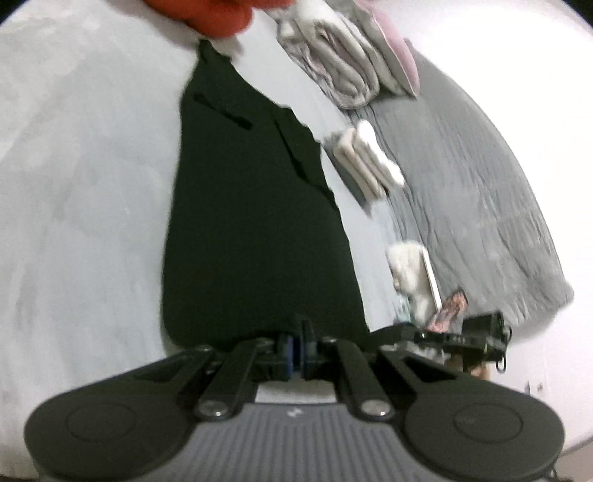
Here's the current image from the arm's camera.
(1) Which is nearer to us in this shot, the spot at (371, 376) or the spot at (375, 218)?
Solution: The spot at (371, 376).
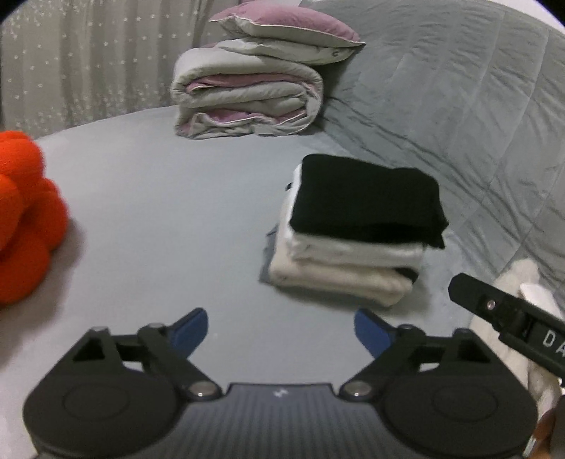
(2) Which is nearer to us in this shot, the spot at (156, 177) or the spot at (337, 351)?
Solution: The spot at (337, 351).
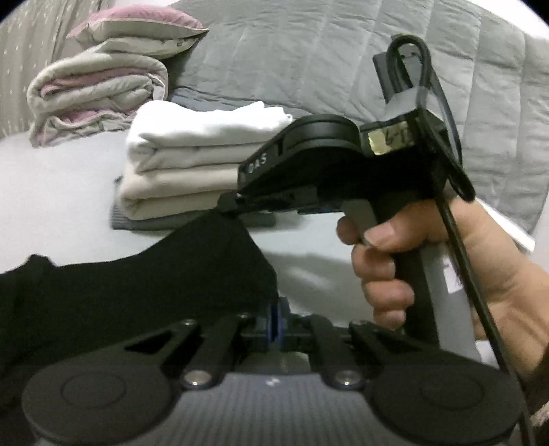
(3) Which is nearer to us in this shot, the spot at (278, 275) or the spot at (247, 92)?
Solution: The spot at (278, 275).
